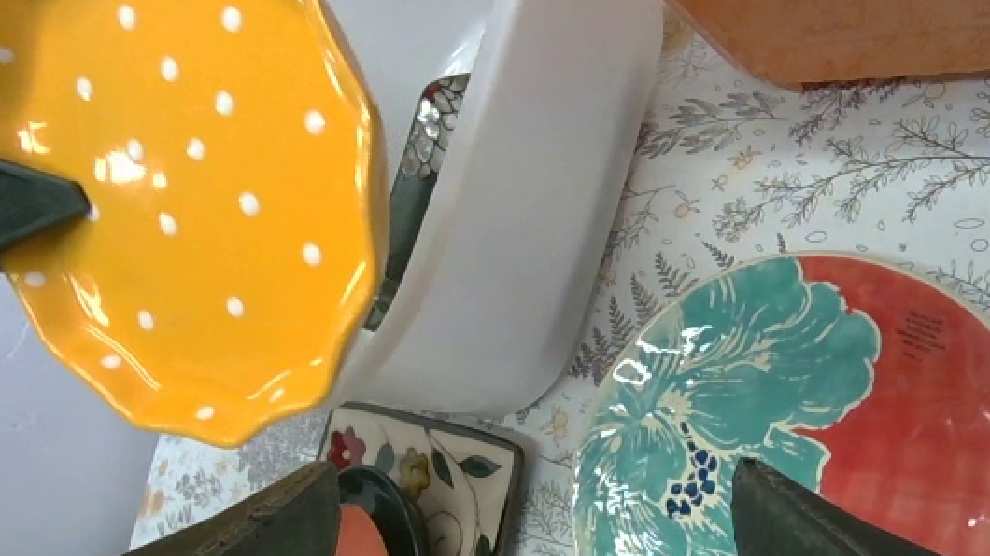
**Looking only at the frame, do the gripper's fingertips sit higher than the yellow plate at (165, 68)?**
No

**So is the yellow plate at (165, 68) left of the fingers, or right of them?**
left

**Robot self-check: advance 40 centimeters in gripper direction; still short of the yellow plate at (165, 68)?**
No

